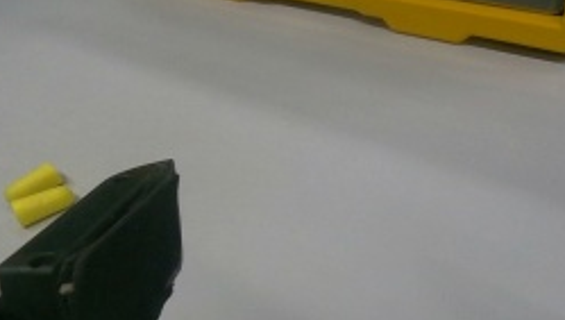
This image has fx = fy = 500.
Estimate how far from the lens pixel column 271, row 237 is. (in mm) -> 213 millimeters
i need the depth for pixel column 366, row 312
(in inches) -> 7.0 inches
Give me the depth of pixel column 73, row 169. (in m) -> 0.271 meters
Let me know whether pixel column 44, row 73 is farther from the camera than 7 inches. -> Yes
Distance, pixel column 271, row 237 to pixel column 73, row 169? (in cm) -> 12.2 centimeters
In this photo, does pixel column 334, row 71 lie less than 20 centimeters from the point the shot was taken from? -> No
